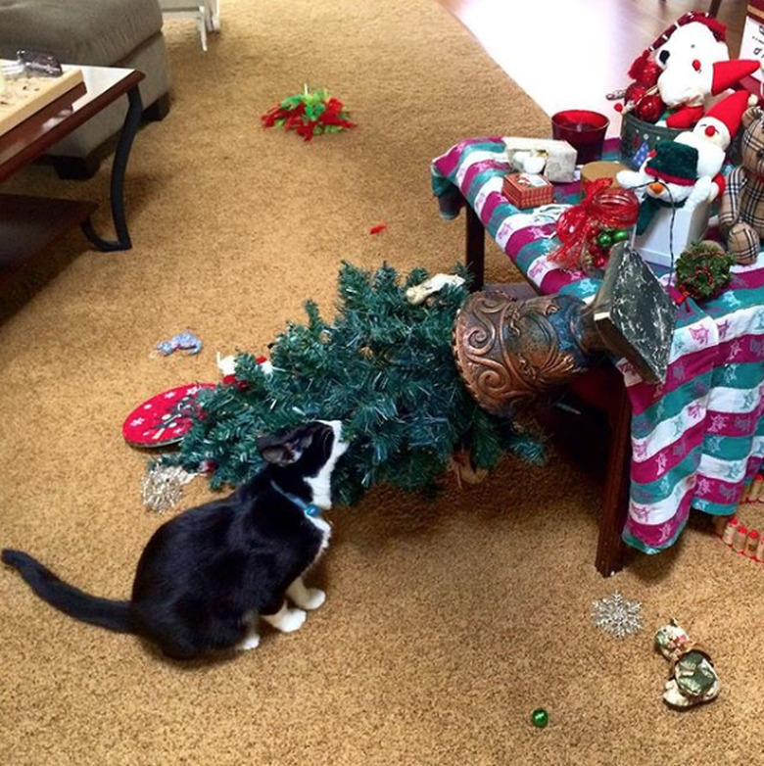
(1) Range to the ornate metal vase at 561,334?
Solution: 2.06m
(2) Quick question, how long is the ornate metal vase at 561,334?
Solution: 0.34m
